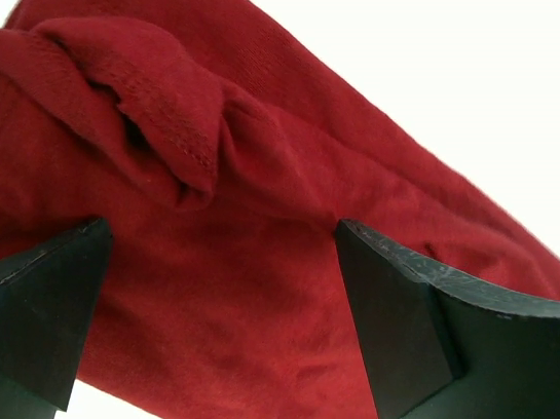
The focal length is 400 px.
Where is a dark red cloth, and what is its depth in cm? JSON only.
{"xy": [137, 99], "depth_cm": 10.9}
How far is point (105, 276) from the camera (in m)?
0.131
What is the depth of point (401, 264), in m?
0.096
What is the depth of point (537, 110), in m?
0.185
